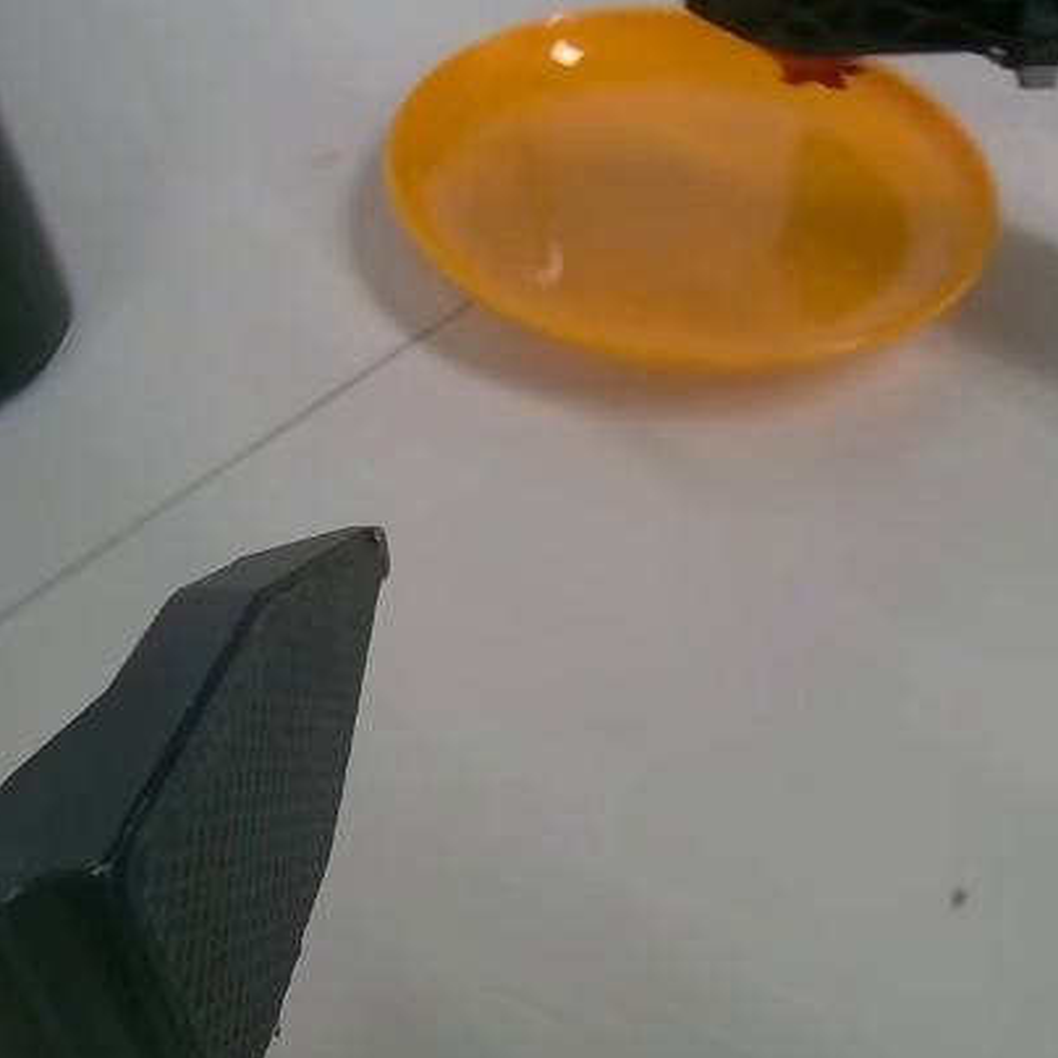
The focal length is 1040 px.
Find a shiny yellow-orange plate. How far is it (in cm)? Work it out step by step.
Pixel: (614, 176)
Edges: (399, 116), (974, 275)
Apparent size = sqrt((974 - 399)**2 + (275 - 116)**2) = 597 px
Physical size ~ 19.0 cm
Distance = focal length * physical size / apparent size = 1040 * 19.0 / 597 = 33.1 cm
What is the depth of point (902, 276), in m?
0.33
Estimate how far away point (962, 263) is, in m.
0.32
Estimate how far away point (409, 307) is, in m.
0.31
